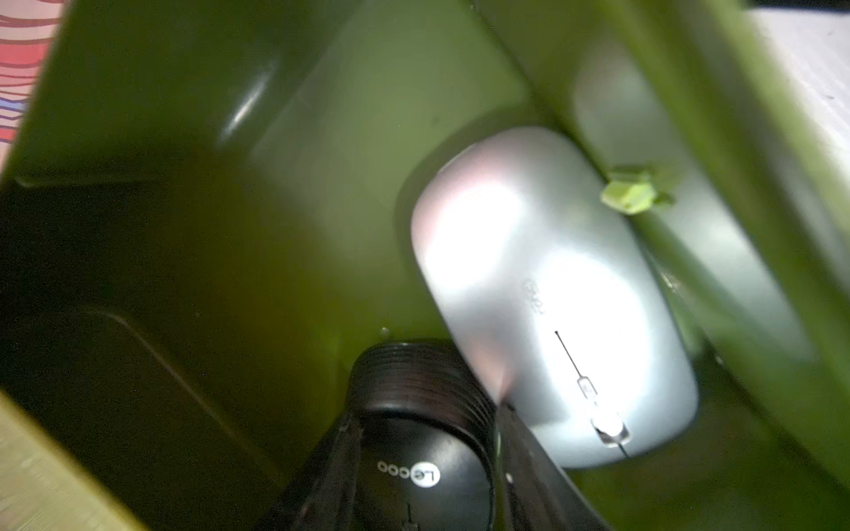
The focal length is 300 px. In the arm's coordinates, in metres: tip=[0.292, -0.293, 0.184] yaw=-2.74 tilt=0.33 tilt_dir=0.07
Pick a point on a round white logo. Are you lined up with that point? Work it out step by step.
Round white logo: pixel (423, 471)
Spot straight below the gripper: (425, 430)
Error right in the image ≈ 0.000 m
Error up in the image ≈ -0.012 m
Image right, in the arm's axes = (cos(yaw), sin(yaw)) = (cos(-2.74), sin(-2.74)) = (-0.920, -0.391)
Image up, in the arm's axes = (-sin(yaw), cos(yaw)) = (0.391, -0.920)
Move = error right × image right + error up × image up = 0.000 × (-0.920, -0.391) + (-0.012) × (0.391, -0.920) = (-0.005, 0.011) m
New position = tip + move = (0.292, -0.293) + (-0.005, 0.011) = (0.287, -0.282) m
Distance to move = √((-0.005)² + 0.011²) = 0.012 m
Lined up (within 0.02 m)? 0.012 < 0.02, so yes
